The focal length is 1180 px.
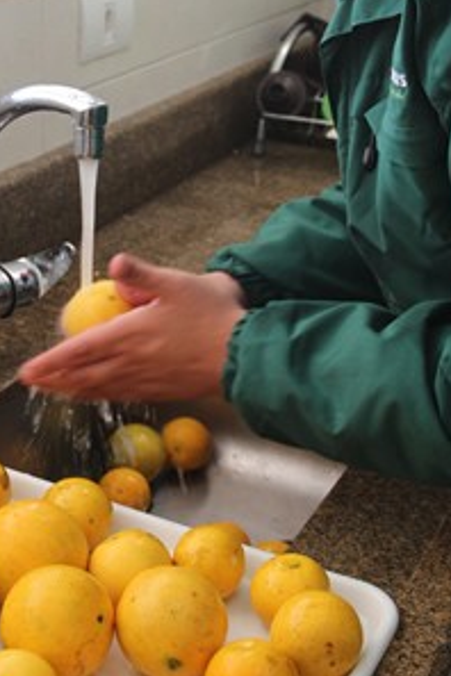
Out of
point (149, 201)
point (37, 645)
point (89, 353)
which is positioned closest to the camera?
point (37, 645)

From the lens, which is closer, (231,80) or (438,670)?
(438,670)

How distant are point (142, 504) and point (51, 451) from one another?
18 centimetres

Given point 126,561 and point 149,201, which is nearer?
point 126,561

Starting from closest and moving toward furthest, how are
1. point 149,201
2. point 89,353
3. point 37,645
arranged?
point 37,645
point 89,353
point 149,201

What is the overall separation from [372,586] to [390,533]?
0.10 metres

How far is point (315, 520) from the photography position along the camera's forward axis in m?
1.03

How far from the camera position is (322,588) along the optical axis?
0.90m

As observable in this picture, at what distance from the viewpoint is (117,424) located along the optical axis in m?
1.32

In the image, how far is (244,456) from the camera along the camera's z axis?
137cm

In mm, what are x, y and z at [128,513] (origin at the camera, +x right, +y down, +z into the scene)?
(-84, 150, 1026)

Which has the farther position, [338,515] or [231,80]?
[231,80]

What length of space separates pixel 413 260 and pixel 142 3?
31.7 inches

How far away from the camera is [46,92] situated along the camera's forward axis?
111cm

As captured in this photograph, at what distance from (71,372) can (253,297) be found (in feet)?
0.95

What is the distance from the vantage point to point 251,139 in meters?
2.09

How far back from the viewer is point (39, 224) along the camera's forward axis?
1493mm

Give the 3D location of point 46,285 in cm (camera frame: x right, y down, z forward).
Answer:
(-19, -6, 127)

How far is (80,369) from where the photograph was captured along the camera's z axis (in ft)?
3.40

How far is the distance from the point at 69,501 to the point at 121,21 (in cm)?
86

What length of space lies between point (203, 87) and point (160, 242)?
14.9 inches

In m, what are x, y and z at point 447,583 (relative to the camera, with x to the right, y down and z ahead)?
(0.17, 0.19, 0.97)

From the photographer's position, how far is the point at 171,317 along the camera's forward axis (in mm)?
1025
